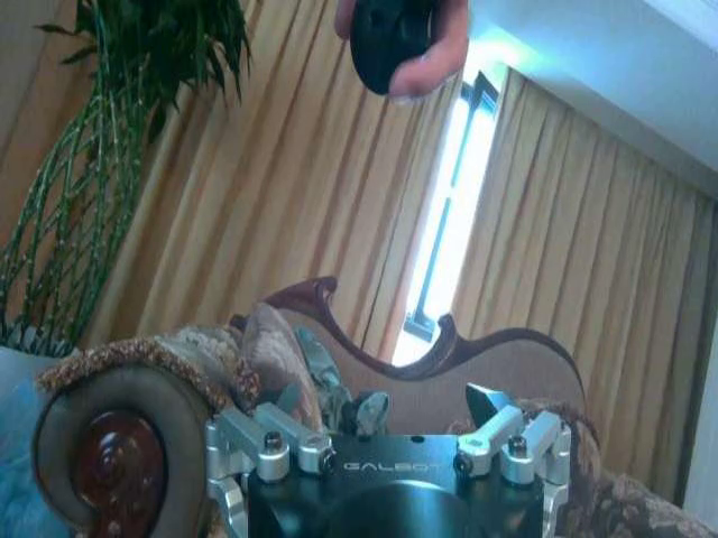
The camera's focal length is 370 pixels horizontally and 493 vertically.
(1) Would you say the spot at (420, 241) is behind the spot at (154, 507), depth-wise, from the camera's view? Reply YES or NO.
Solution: YES
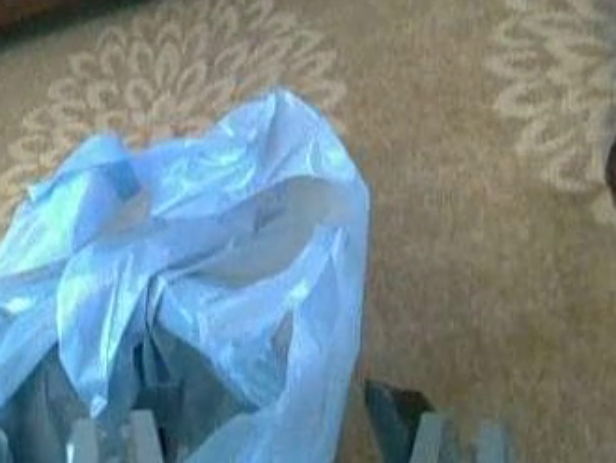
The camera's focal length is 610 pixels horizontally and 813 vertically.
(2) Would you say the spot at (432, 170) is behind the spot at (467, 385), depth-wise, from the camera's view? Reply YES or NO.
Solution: YES
